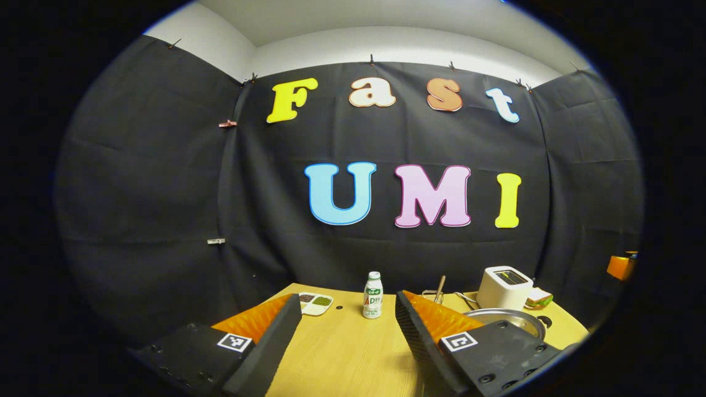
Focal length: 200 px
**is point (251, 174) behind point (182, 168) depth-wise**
yes

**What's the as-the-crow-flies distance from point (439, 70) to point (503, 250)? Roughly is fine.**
124 centimeters

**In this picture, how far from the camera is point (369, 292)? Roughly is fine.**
56 centimeters

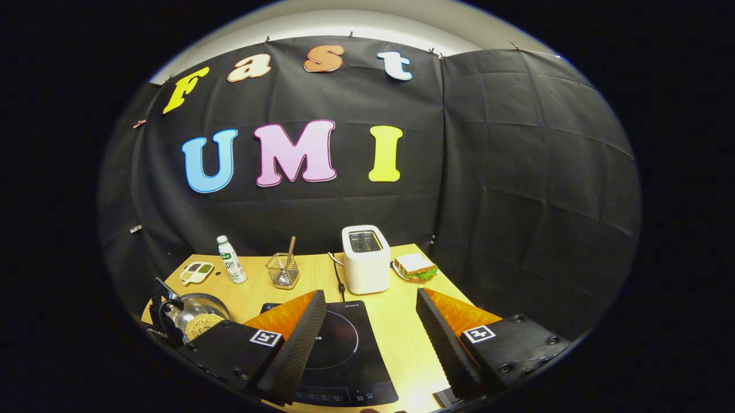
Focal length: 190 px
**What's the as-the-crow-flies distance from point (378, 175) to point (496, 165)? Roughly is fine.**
62 centimeters

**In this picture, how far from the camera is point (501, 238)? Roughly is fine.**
73 centimeters

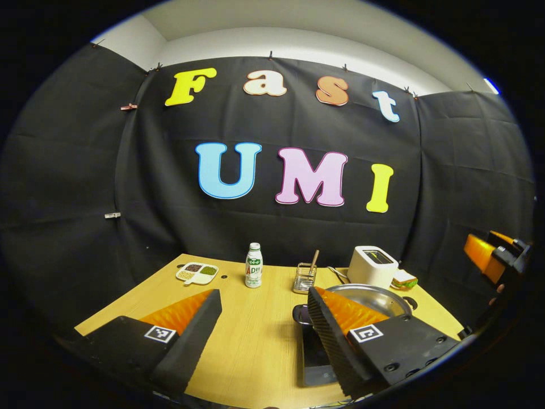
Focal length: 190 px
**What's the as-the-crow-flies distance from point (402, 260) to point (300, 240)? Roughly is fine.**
76 centimeters

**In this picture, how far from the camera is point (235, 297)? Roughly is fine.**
56 centimeters

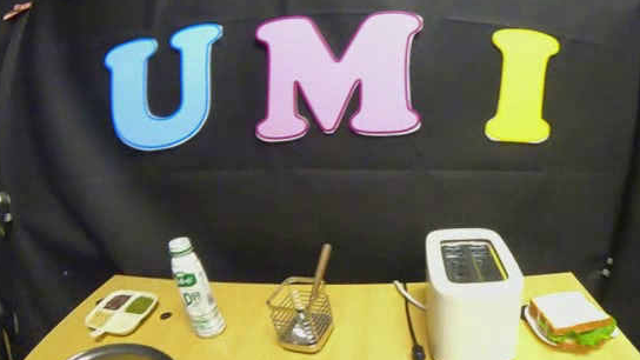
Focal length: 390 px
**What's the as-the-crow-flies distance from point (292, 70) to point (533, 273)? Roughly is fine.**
86 centimeters

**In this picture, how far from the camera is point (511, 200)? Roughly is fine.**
85 centimeters

